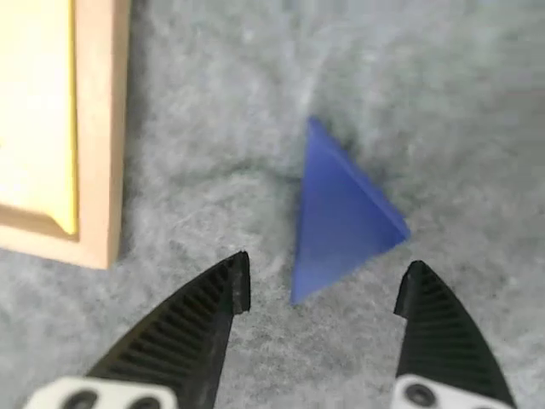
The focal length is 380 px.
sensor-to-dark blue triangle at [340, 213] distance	11.7 cm
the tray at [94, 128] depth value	10.9 cm
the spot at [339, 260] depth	12.7 cm
